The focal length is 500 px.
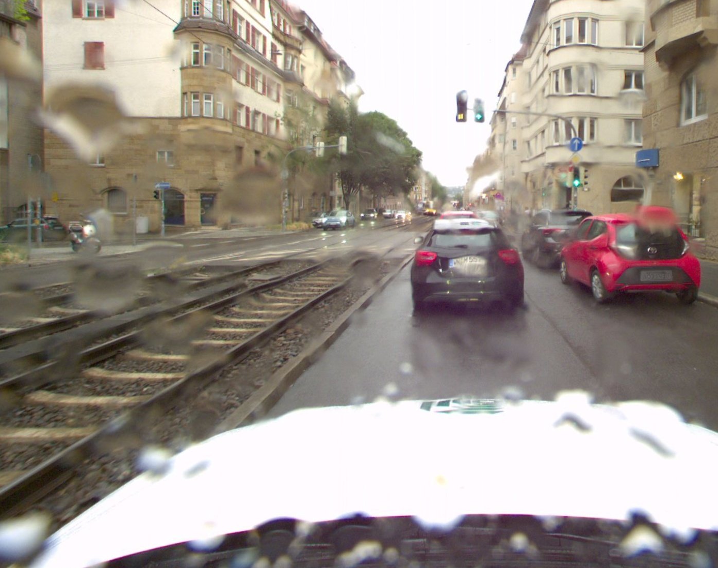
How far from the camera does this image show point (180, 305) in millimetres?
8886

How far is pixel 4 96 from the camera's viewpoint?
37.7 m

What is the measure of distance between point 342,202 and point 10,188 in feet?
129

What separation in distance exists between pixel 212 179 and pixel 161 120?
16.7 feet

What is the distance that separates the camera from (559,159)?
30.4 m

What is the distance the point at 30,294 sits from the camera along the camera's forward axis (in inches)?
406

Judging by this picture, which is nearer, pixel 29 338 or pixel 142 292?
pixel 29 338

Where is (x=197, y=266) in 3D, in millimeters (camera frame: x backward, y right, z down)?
(-14549, -4147, -557)

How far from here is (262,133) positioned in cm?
4247

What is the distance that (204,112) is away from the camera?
34423mm

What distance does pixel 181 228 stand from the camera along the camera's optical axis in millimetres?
36389

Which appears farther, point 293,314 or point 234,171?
point 234,171

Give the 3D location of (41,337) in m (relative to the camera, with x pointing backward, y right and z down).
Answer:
(-7.32, -3.86, 0.59)

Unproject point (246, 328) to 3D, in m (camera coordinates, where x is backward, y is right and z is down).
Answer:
(-7.68, -1.50, 0.57)

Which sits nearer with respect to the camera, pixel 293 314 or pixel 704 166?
pixel 293 314

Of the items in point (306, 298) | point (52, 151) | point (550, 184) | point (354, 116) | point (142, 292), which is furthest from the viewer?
point (354, 116)

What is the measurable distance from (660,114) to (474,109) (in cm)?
738

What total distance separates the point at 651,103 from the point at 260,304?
1446cm

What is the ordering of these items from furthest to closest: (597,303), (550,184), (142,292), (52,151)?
(52,151) > (550,184) > (142,292) > (597,303)

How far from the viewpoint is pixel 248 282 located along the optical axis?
11783mm

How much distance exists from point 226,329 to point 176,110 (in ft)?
104

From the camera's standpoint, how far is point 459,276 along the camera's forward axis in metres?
7.33

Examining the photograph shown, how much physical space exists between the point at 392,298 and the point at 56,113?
36140mm
